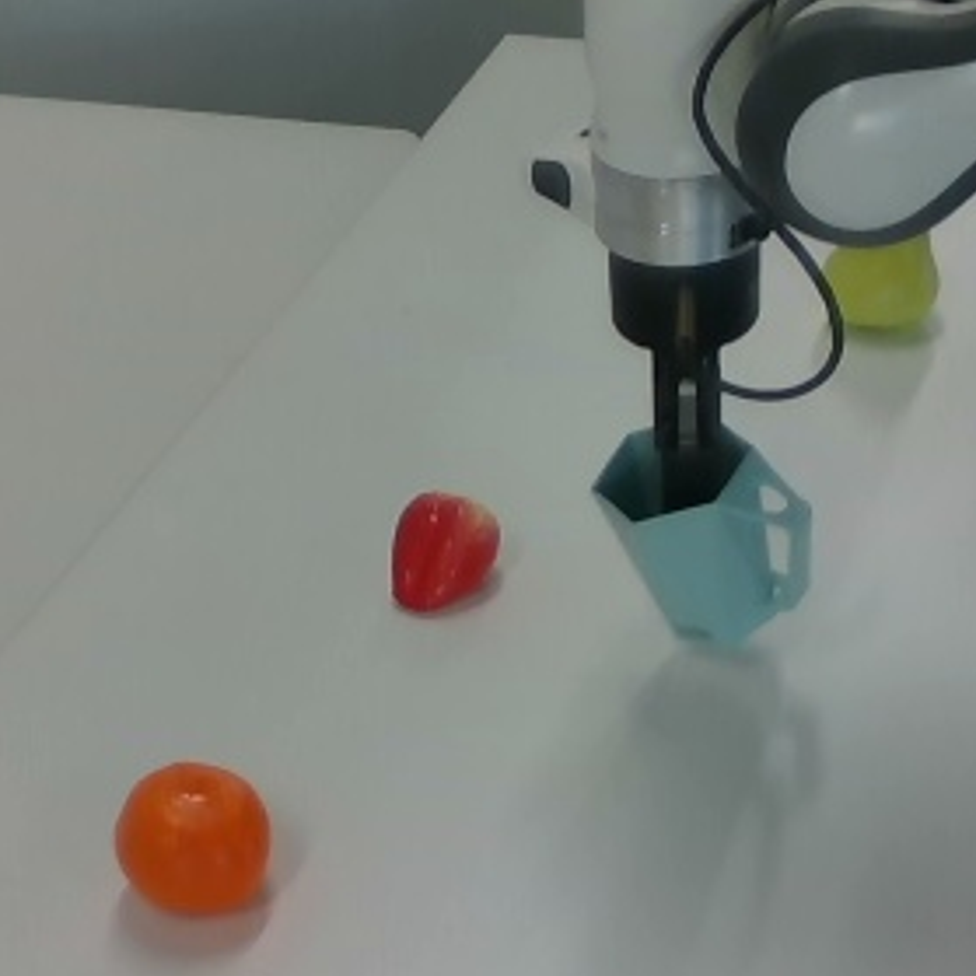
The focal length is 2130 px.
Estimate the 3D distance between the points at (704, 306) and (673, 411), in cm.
6.3
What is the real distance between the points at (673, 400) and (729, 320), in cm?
4.9
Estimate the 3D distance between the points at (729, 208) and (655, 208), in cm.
3.4
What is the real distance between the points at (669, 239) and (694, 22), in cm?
10.8
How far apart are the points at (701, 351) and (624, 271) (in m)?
0.055
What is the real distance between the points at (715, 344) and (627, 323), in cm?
4.4
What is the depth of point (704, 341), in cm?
103.8
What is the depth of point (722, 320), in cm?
103.3
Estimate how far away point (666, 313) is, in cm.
103.0
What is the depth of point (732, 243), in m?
1.000
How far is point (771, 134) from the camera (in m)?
0.870
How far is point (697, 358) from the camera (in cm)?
104.4
